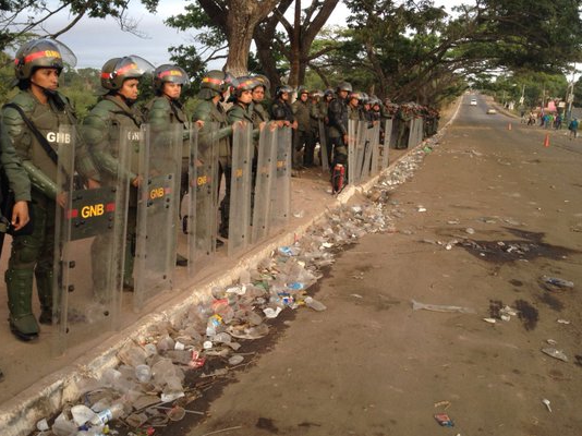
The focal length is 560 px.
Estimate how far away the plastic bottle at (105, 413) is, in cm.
293.8
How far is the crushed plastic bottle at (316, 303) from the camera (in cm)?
474.2
